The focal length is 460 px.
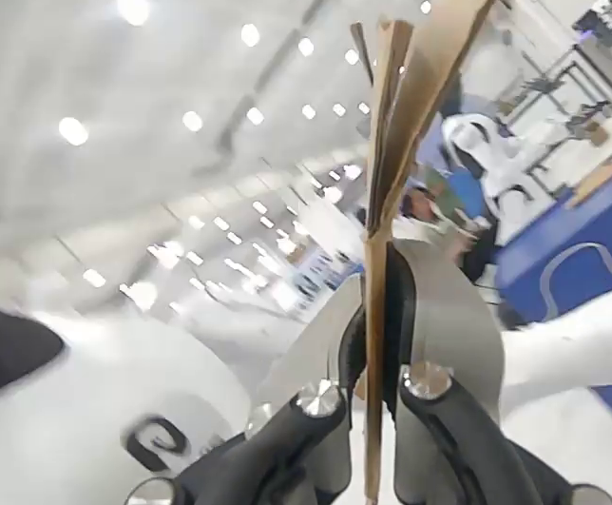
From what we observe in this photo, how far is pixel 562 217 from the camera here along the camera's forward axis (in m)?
1.315

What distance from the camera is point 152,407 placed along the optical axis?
0.880 ft

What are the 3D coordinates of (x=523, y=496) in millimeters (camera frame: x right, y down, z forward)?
(31, 35, 61)

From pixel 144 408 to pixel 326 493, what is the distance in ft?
0.690

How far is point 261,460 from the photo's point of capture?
0.074 metres

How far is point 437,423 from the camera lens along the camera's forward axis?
76 millimetres

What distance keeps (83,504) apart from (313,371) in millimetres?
186

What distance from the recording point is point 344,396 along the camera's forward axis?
0.086 meters

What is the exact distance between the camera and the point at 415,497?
0.087m

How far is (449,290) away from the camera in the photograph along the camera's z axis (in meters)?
0.101

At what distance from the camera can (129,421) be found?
0.834ft

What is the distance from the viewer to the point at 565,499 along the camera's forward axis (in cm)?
6.3

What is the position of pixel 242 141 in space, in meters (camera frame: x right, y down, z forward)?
(-0.801, -1.492, 6.253)

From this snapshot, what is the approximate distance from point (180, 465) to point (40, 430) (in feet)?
0.237

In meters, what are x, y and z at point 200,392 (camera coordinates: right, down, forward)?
(-0.067, 0.091, 0.300)

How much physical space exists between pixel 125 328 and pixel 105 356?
0.041m
